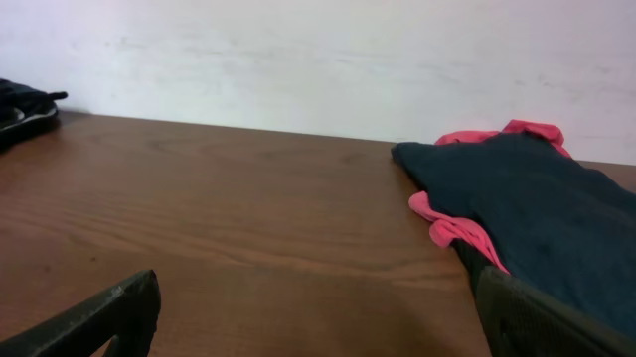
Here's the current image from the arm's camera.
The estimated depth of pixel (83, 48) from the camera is five hundred ninety-one millimetres.
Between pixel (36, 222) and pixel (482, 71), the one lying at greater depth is pixel (482, 71).
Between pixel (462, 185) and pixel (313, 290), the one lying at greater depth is pixel (462, 185).
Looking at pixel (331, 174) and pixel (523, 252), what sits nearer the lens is pixel (523, 252).
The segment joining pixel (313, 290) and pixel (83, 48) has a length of six hundred twenty millimetres.
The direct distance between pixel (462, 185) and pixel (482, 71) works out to two hundred thirty-nine millimetres.
